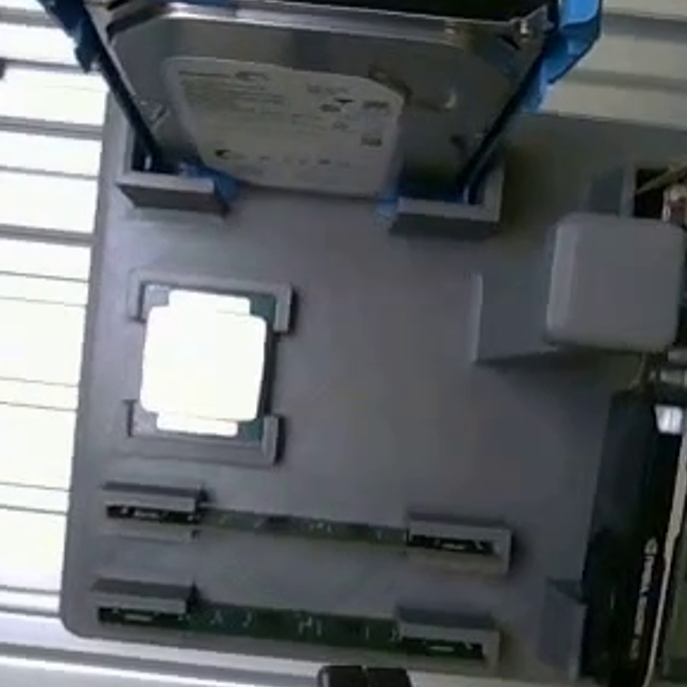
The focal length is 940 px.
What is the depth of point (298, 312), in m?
0.341
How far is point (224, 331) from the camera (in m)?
0.329
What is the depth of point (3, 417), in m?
0.355
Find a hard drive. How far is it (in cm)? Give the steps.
Location: (300, 60)
Opposite edges: (61, 24), (557, 80)
Size in the image = sqrt((557 - 61)^2 + (80 - 24)^2) = 499 px
Actual size ≈ 11.3 cm
Depth = focal length * actual size / size in the image = 940 * 11.3 / 499 = 21.3 cm
